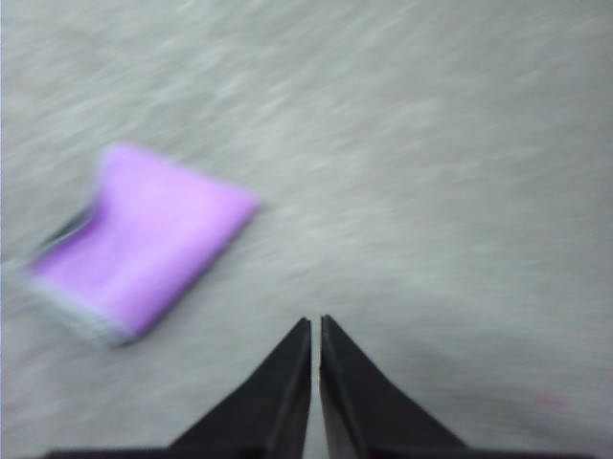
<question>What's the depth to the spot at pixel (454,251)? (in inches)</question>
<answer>Roughly 10.9 inches.</answer>
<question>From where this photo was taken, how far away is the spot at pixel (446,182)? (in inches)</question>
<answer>Roughly 12.3 inches.</answer>
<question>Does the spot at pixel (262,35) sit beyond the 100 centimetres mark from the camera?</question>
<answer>No.</answer>
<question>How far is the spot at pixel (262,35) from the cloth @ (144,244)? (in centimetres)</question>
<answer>Roughly 29.0 centimetres.</answer>
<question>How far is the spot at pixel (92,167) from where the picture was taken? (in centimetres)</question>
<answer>Roughly 38.3 centimetres.</answer>
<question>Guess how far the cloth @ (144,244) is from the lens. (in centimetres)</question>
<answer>Roughly 30.6 centimetres.</answer>
